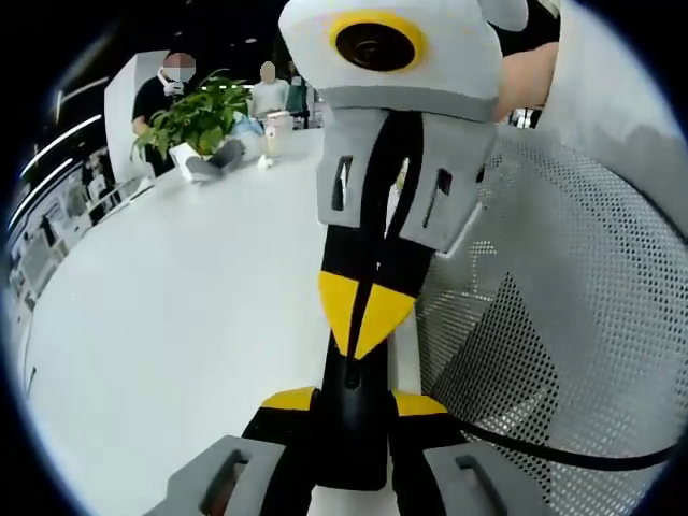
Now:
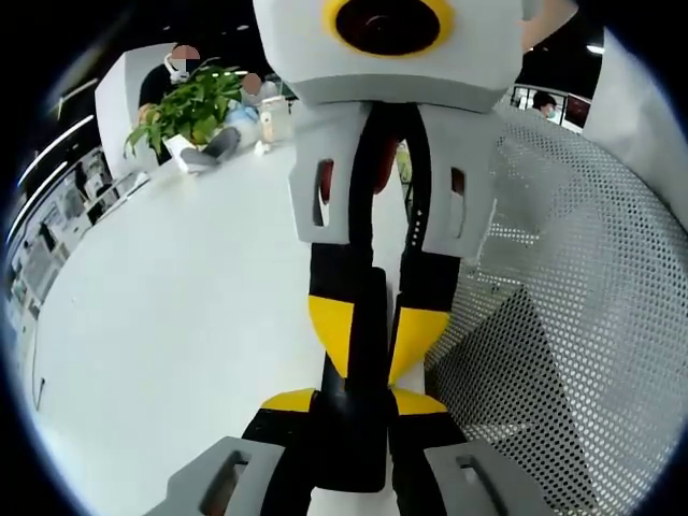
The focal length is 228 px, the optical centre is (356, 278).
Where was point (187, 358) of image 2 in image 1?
[186, 357]
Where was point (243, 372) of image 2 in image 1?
[243, 372]
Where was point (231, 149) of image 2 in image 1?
[235, 162]
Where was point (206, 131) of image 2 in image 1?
[212, 142]
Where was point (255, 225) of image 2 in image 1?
[258, 234]
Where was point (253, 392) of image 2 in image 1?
[252, 392]
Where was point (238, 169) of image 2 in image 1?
[241, 181]
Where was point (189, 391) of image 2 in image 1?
[187, 389]
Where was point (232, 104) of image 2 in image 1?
[238, 117]
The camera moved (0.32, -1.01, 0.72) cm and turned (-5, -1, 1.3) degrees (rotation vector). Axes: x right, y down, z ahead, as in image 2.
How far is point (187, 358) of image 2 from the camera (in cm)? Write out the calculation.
Match in image 1: (186, 357)
Lens distortion: too large to triangulate
Depth by eye ≈ 13.6 cm
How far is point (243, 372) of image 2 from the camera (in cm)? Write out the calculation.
Match in image 1: (243, 372)
Lens distortion: too large to triangulate
Depth by eye ≈ 13.3 cm
